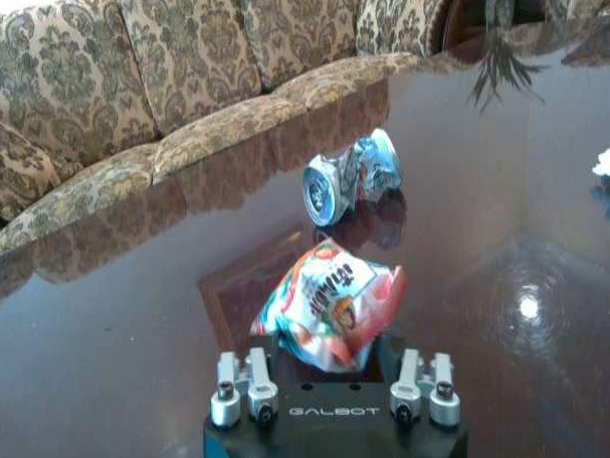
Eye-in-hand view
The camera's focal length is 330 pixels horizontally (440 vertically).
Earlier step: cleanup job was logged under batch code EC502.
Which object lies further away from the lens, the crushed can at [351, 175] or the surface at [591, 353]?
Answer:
The crushed can at [351, 175]
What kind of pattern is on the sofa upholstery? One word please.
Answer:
damask
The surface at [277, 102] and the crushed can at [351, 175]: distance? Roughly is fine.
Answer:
93 cm
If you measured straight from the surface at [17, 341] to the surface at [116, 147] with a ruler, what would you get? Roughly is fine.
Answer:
123 cm
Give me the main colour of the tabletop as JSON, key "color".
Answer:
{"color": "dark brown"}
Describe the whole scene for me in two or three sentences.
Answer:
A gripper is at the bottom of the view over a glossy table, with a colourful crumpled wrapper right in front of it and a crushed can a bit further back. A patterned sofa runs along the far side of the table. A bright light and parts of the room are reflected in the tabletop.
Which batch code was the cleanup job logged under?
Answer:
Batch code EC502
